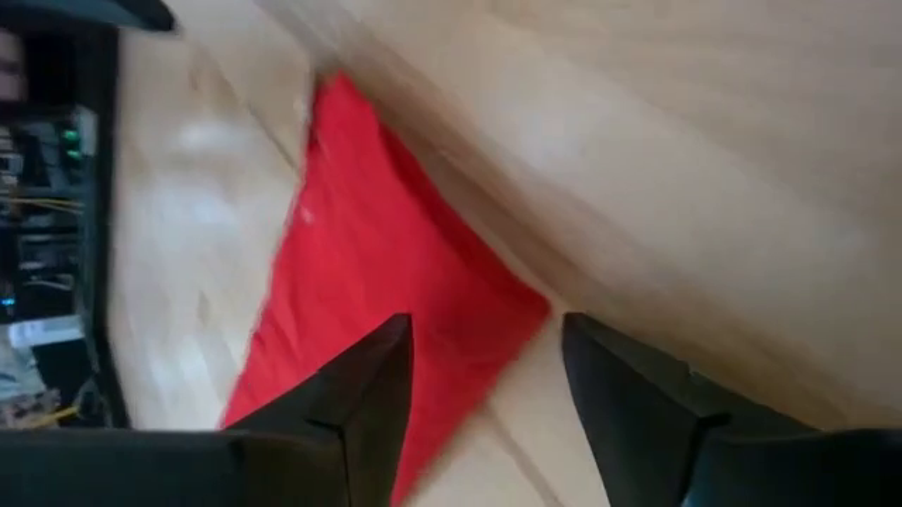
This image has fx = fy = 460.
The approach depth from the fingertips to the cloth located at 384,255 is about 44 millimetres.
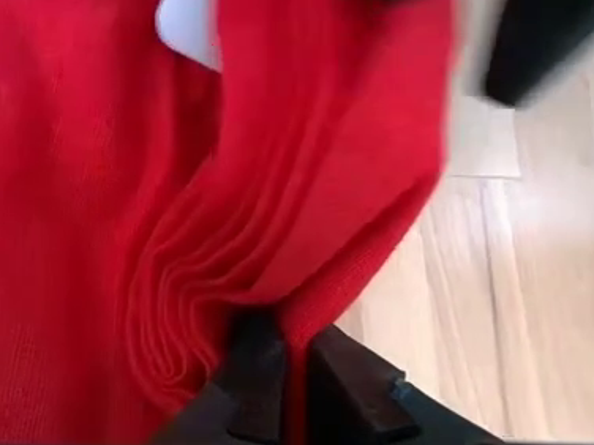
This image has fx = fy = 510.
The approach depth from the fingertips to the cloth located at 27,196 is about 7 millimetres.
